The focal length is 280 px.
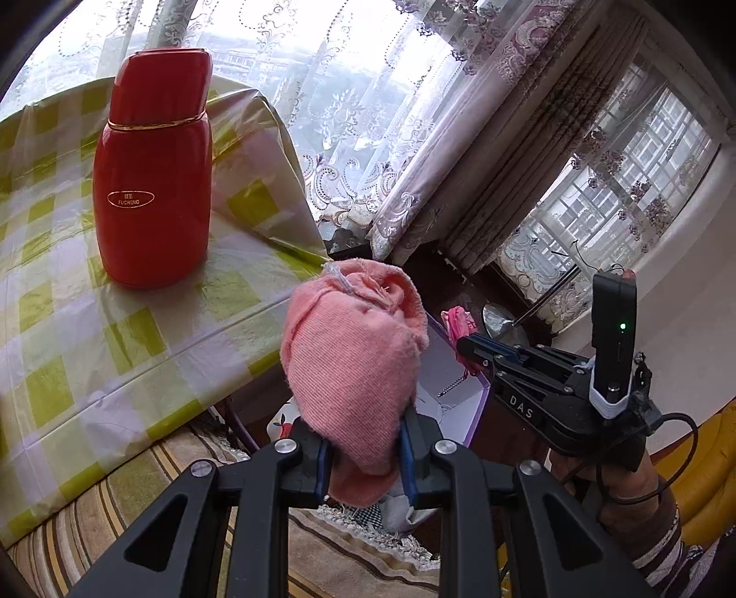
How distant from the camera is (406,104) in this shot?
0.799 metres

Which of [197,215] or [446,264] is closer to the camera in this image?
[197,215]

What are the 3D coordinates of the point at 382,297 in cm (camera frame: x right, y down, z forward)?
(0.8, -0.8, 11.4)

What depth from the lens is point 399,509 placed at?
26.1 centimetres

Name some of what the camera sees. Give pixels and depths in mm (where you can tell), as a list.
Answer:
- gold band (157, 126)
- table (69, 322)
- bundled salmon-pink knitted cloth (351, 363): 92 mm

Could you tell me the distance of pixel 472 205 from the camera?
1483mm

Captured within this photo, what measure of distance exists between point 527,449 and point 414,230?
1311mm

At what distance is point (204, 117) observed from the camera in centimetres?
17.2

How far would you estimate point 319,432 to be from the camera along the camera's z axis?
8.7cm

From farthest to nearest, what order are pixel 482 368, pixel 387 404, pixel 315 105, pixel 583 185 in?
pixel 583 185, pixel 315 105, pixel 482 368, pixel 387 404

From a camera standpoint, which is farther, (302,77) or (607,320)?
(302,77)

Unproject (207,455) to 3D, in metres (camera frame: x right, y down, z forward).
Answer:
(-0.121, 0.107, 0.178)

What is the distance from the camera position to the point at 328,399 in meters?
0.089

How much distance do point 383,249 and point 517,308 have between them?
1.247 metres

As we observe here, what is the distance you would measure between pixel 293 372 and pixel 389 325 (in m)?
0.038

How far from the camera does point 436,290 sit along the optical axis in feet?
5.430

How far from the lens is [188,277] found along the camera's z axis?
26.3 centimetres

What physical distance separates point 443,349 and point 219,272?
13.88 inches
